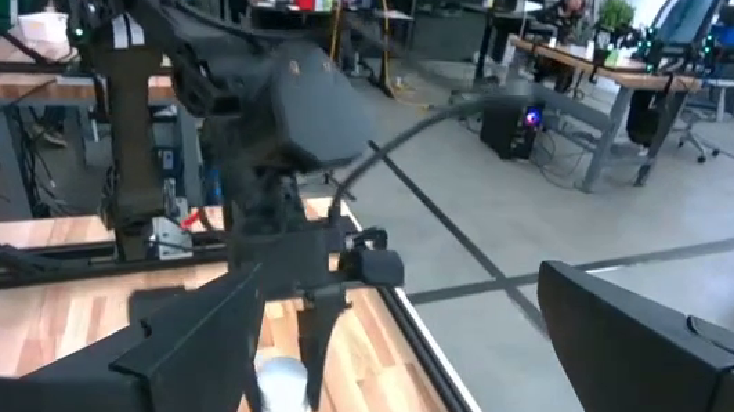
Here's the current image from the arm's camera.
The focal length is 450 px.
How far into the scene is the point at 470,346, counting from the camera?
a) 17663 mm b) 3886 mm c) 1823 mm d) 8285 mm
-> c
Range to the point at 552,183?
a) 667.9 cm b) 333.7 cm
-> b
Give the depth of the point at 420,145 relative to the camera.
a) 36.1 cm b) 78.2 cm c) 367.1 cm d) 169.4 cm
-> c
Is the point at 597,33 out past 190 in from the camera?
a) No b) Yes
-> a
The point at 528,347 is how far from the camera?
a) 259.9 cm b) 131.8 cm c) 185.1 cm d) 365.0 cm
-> c
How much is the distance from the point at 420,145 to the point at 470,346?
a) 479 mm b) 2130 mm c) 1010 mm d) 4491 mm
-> b
